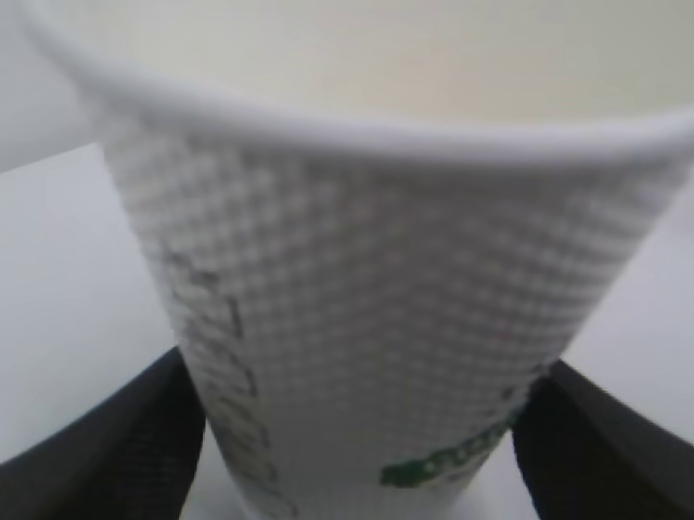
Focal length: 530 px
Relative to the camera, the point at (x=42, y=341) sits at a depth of 16.5 cm.
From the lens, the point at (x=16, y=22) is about 23.3 cm away.
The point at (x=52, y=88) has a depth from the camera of 25.8 cm.
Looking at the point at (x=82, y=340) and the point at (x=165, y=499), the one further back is the point at (x=82, y=340).
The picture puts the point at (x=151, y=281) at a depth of 18.9 cm.
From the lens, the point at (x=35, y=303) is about 17.7 cm away.
